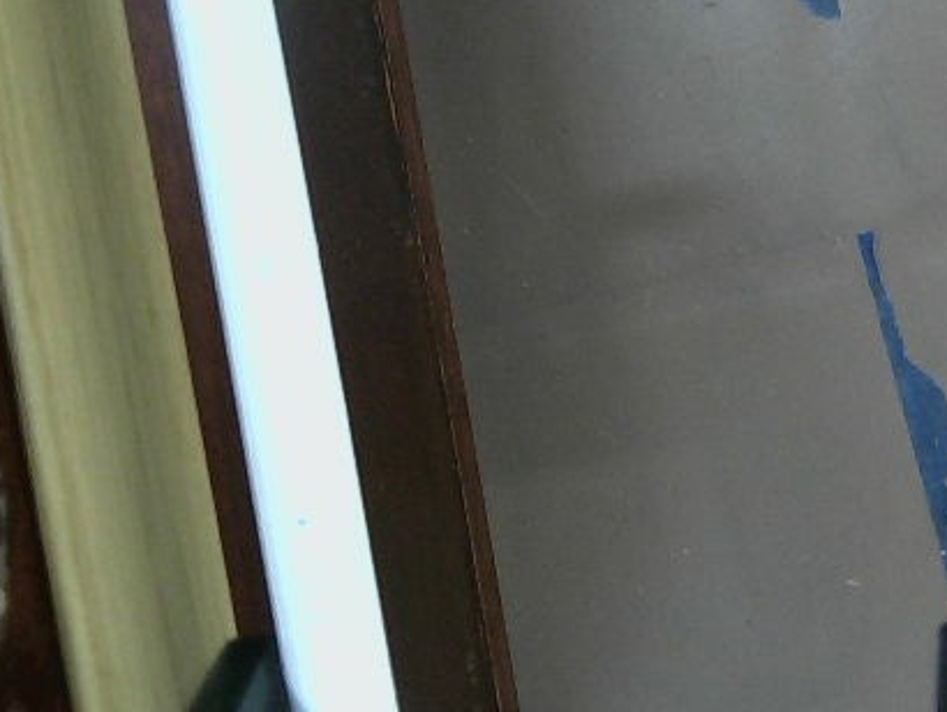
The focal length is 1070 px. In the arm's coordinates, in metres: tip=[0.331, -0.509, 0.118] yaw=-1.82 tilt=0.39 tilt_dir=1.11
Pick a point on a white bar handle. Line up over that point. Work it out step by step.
White bar handle: pixel (266, 361)
Going straight down, the gripper lands at: (750, 492)
Error right in the picture ≈ -0.027 m
Error up in the picture ≈ 0.049 m
Picture right, in the arm's axes = (cos(yaw), sin(yaw)) = (cos(-1.82), sin(-1.82)) = (-0.247, -0.969)
Picture up, in the arm's axes = (-sin(yaw), cos(yaw)) = (0.969, -0.247)
Move = error right × picture right + error up × picture up = -0.027 × (-0.247, -0.969) + 0.049 × (0.969, -0.247) = (0.054, 0.014) m
New position = tip + move = (0.331, -0.509) + (0.054, 0.014) = (0.385, -0.495) m
Length of the move = √(0.054² + 0.014²) = 0.056 m
Already lined up (within 0.02 m)? 0.056 ≥ 0.02, so no
